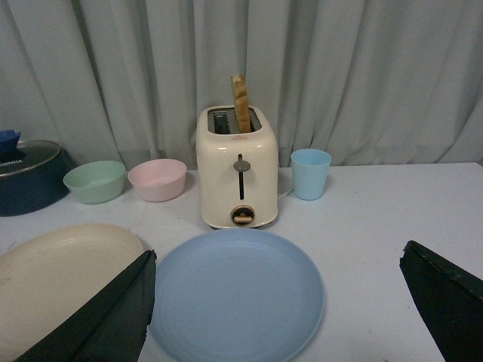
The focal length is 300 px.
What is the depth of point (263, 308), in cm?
38.1
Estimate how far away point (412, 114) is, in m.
0.65
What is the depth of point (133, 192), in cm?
64.9
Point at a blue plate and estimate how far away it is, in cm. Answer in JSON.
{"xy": [238, 293], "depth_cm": 40.4}
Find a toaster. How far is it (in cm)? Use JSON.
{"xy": [237, 161], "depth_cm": 44.3}
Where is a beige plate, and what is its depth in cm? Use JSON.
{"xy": [50, 274], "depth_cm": 44.4}
